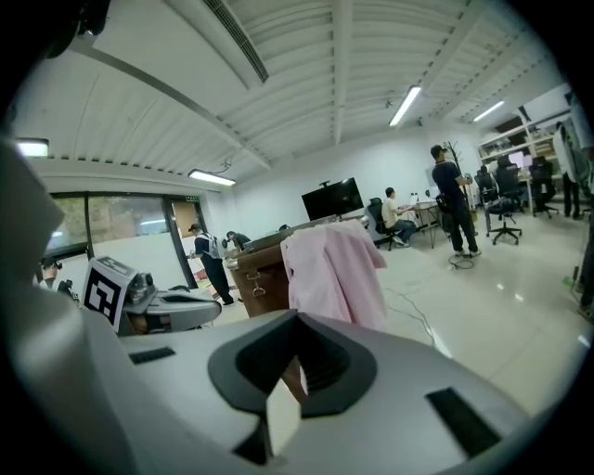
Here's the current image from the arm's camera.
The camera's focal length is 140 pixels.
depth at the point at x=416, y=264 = 1.7 metres.
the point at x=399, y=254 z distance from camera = 2.2 metres.
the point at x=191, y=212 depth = 2.9 metres.
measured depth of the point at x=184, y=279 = 2.4 metres.
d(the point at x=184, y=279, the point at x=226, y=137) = 2.8 metres.
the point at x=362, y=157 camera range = 2.9 metres.
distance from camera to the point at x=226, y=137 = 1.7 metres.
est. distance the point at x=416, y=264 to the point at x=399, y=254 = 0.6 metres.
